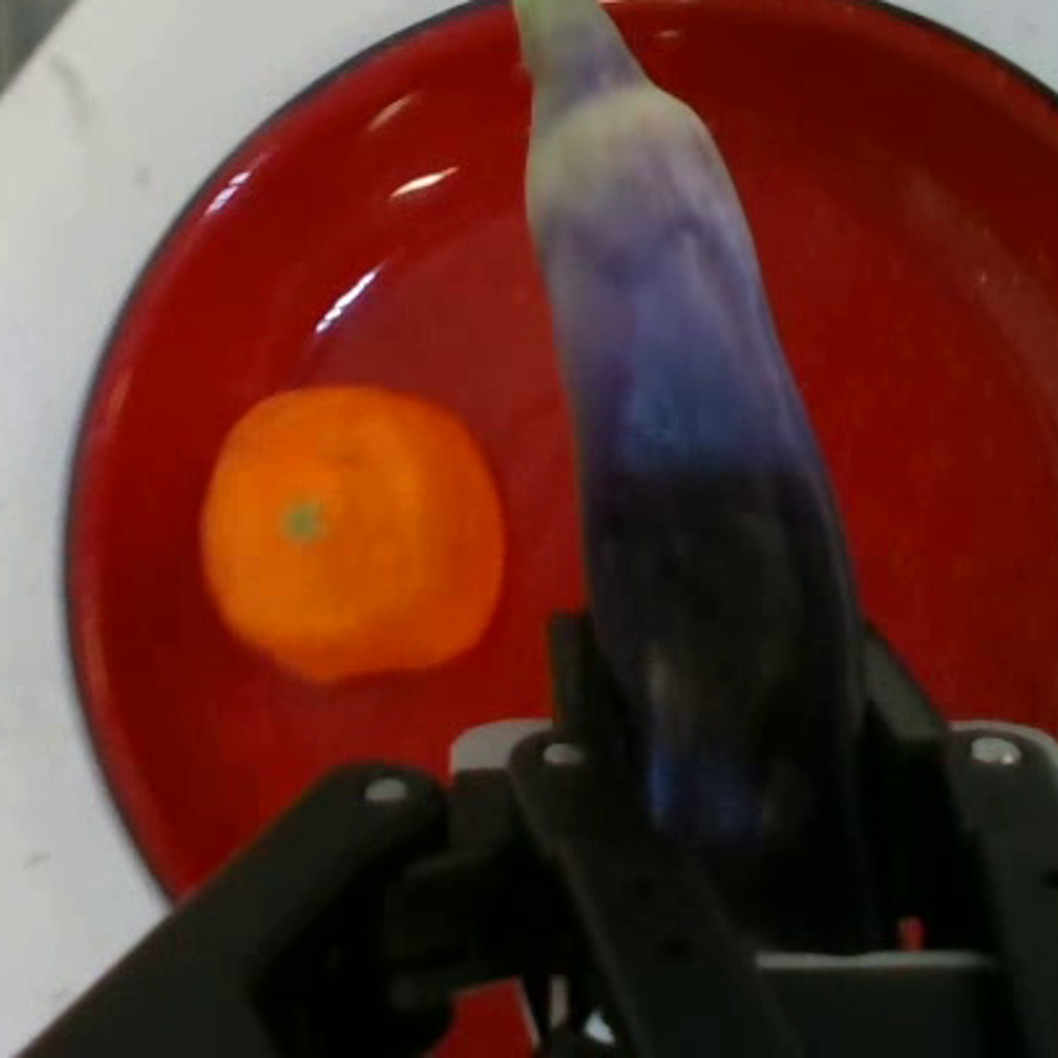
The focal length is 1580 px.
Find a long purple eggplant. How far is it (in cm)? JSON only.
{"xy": [716, 546], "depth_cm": 15.1}
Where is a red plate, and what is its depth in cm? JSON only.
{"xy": [1017, 352], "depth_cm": 33.9}
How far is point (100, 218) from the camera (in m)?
0.398
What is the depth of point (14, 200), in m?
0.404
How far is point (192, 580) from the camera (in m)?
0.361
